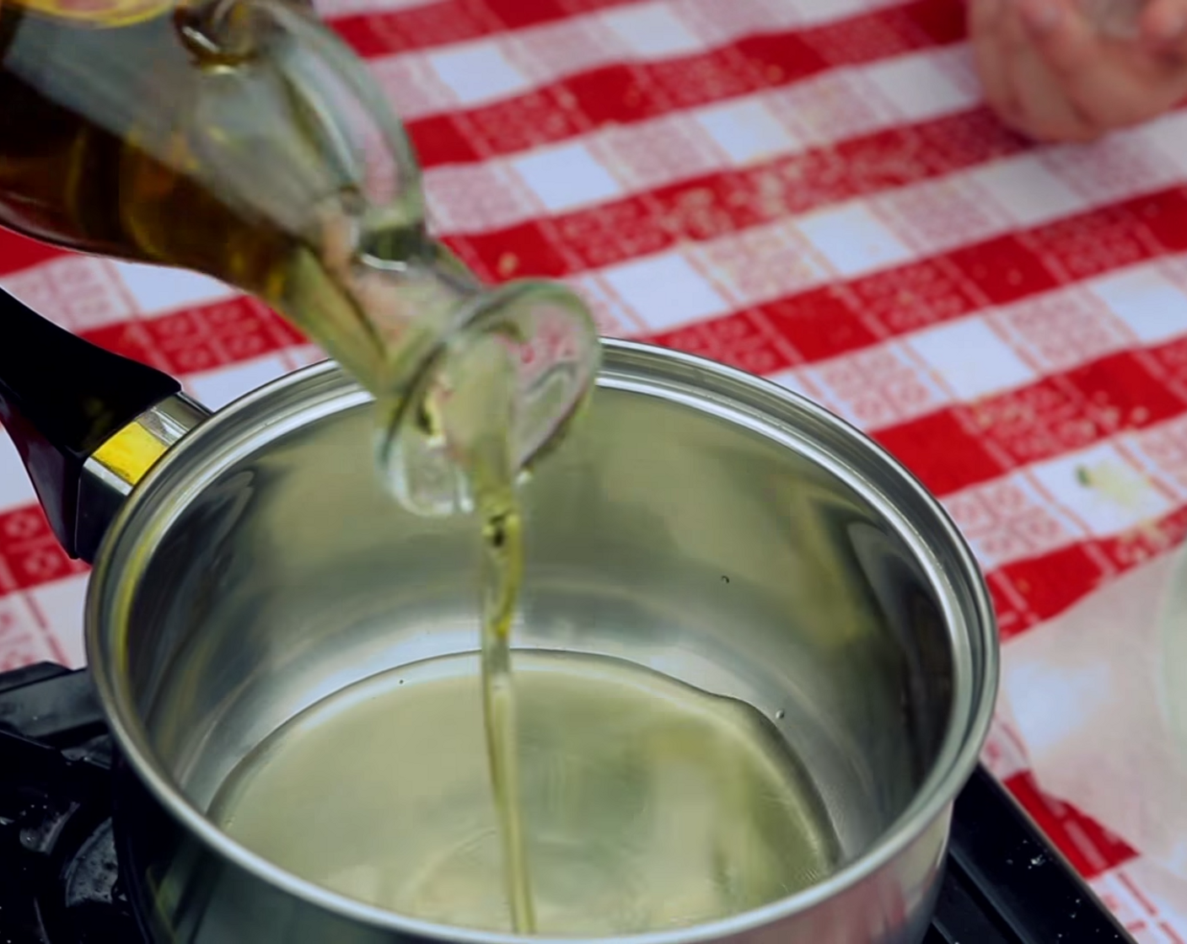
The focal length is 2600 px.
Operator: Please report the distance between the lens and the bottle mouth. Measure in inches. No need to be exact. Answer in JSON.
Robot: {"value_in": 15}
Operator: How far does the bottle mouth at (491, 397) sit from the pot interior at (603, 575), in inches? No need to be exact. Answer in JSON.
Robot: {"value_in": 5}
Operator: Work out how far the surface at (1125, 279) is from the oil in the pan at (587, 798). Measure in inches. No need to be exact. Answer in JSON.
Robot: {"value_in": 9}
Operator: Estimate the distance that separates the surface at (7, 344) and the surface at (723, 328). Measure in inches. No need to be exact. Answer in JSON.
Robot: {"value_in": 9}
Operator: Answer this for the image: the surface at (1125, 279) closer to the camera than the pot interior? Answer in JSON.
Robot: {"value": false}
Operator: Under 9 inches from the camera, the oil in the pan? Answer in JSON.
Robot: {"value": false}
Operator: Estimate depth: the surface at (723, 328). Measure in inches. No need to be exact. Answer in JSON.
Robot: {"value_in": 24}
